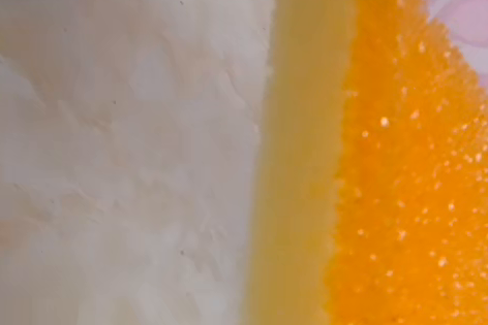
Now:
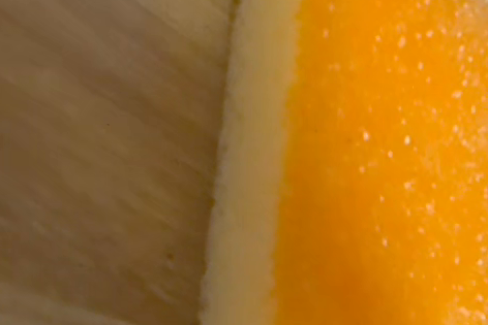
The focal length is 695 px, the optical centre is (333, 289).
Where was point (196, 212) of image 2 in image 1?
out of view
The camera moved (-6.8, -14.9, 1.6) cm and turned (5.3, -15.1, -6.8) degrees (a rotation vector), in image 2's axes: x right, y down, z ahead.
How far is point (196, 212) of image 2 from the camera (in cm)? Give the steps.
Same point in image 1: out of view, so can't triangulate
Depth ~ 11.4 cm
